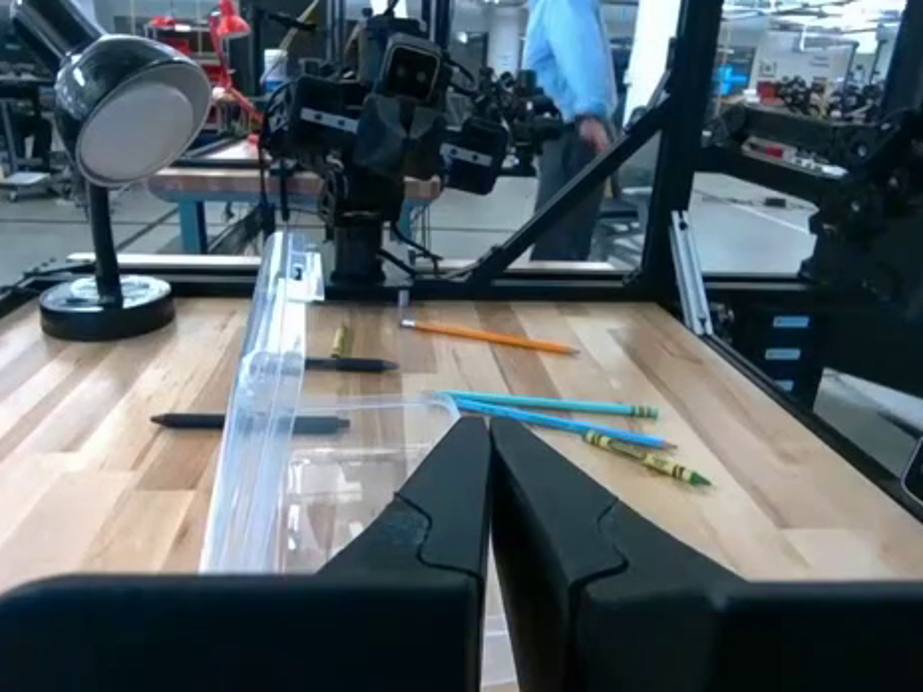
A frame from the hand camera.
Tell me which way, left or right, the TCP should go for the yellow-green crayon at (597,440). right
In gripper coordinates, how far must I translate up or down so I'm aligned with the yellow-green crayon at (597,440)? down by 6.8 inches
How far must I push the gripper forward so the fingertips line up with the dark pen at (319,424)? about 13.2 inches
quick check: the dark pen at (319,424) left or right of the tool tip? left
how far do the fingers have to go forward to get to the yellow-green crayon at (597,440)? about 12.6 inches
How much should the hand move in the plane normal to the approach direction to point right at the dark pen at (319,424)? left by 3.9 inches, then down by 6.7 inches
